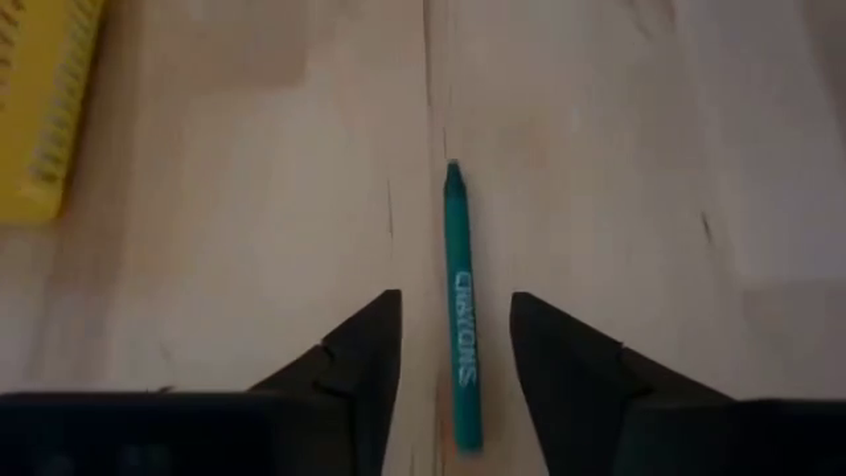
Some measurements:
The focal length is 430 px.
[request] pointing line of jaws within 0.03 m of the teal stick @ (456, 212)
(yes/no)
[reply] yes
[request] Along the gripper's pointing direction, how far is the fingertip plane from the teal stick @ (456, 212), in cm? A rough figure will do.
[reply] ~4 cm
